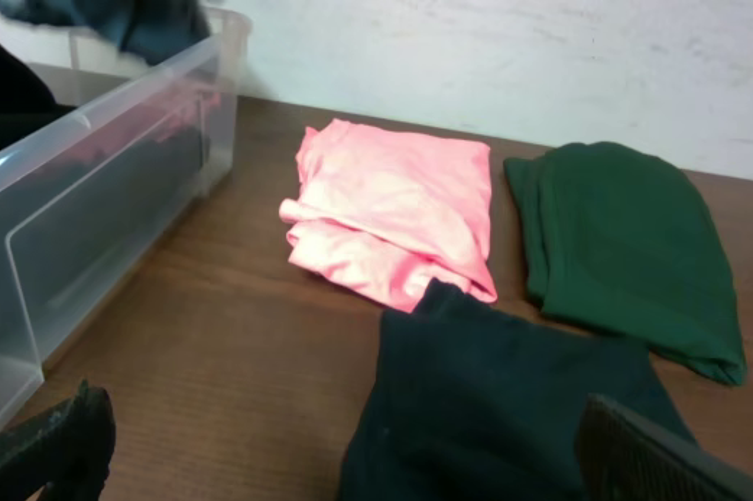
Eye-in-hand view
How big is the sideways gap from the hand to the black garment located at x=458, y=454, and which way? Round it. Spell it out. Five centimetres right
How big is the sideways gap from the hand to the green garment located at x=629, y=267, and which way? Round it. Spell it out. Twenty-one centimetres right
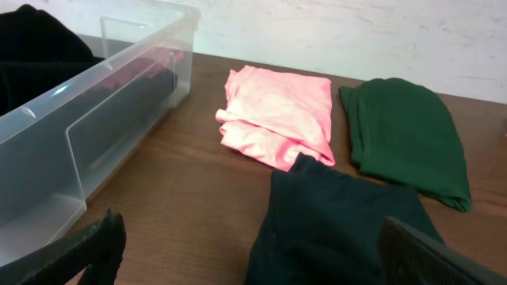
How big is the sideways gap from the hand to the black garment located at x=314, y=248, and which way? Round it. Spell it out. Five centimetres right
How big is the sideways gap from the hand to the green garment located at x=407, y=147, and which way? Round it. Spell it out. Twenty-one centimetres right
